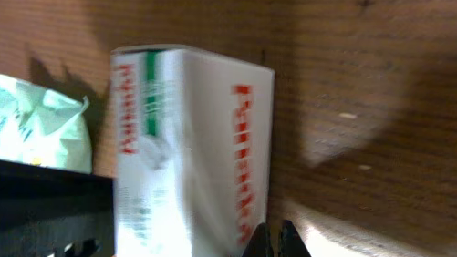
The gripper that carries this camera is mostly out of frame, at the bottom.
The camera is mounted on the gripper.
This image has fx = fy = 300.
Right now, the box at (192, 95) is 55 millimeters from the gripper tips.
